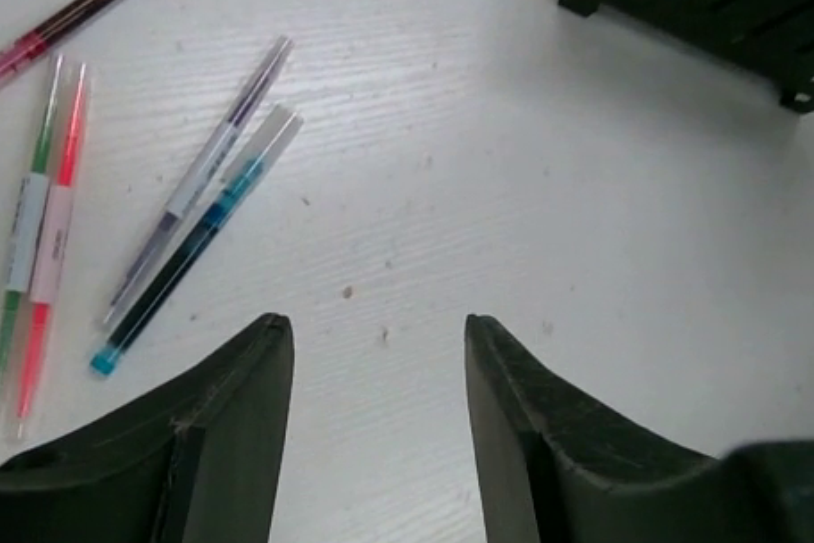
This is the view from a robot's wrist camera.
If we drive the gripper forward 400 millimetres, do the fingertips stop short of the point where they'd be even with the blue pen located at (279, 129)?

no

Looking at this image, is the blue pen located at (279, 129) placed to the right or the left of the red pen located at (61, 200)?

right

